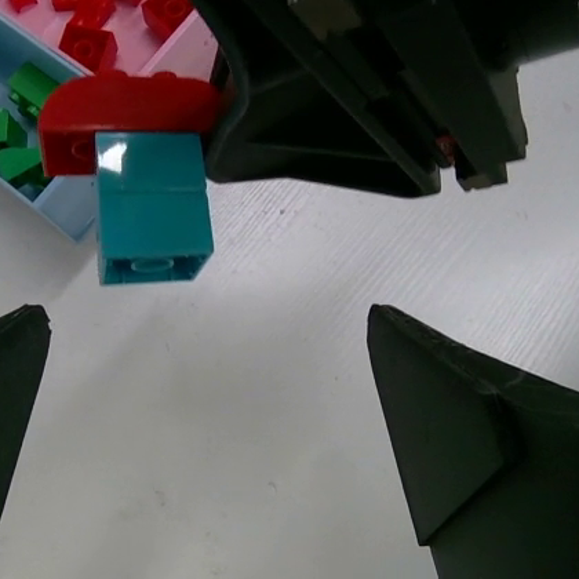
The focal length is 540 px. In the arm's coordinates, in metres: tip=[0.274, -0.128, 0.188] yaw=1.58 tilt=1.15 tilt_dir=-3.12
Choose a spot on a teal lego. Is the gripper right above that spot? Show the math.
Teal lego: pixel (155, 221)
Where the gripper would land: (224, 360)
Offset right in the image: about -0.014 m
Offset up in the image: about 0.026 m
Image right, in the arm's axes = (cos(yaw), sin(yaw)) = (cos(1.58), sin(1.58)) = (-0.009, 1.000)
Image up, in the arm's axes = (-sin(yaw), cos(yaw)) = (-1.000, -0.009)
Move = offset right * image right + offset up * image up = -0.014 * (-0.009, 1.000) + 0.026 * (-1.000, -0.009) = (-0.026, -0.014) m
New position = tip + move = (0.274, -0.128) + (-0.026, -0.014) = (0.248, -0.142) m
Distance to move = sqrt((-0.026)^2 + (-0.014)^2) = 0.030 m
Lined up (within 0.02 m)? 0.030 >= 0.02, so no
